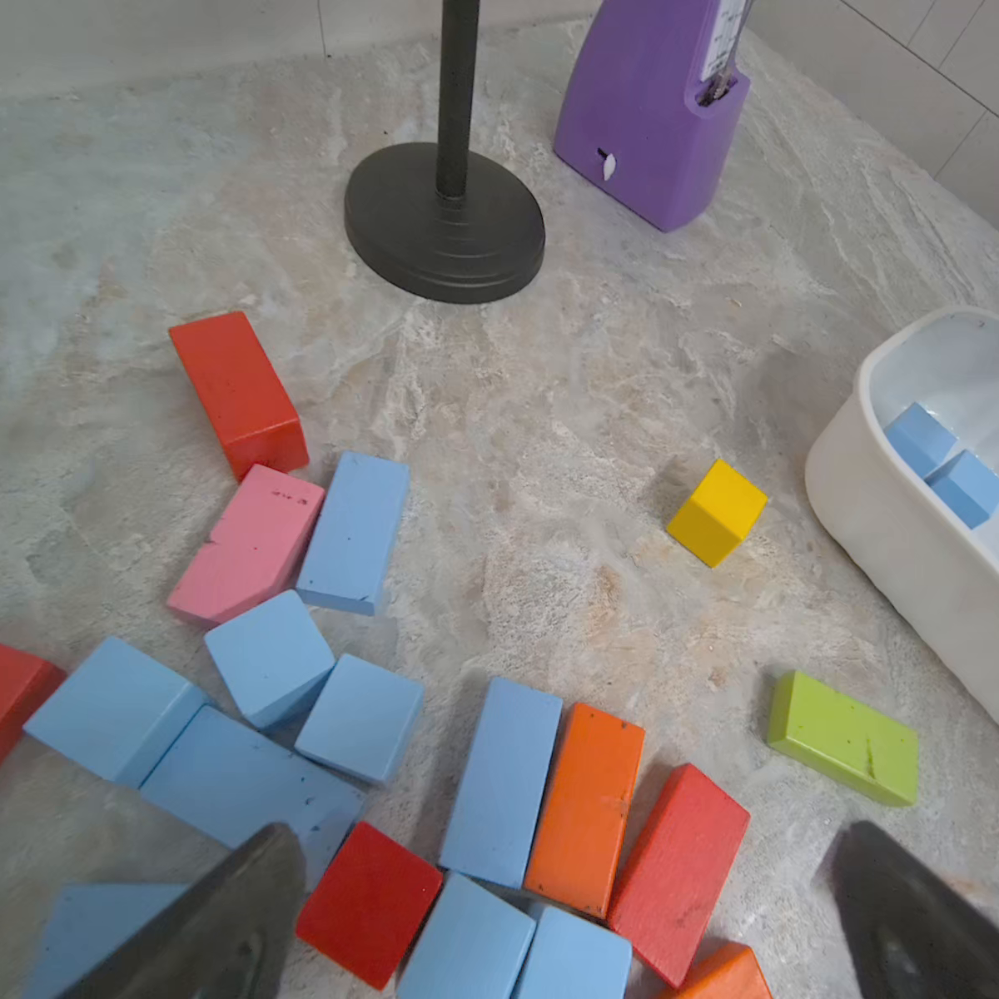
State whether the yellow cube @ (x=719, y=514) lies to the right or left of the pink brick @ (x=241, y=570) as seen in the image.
right

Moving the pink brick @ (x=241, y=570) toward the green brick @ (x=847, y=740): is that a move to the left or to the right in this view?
right

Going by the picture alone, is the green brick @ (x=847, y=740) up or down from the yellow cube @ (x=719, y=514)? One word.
down

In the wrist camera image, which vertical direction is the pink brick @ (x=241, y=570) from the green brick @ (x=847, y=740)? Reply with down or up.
up

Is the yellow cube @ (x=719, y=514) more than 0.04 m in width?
no

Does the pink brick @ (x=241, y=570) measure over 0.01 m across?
yes

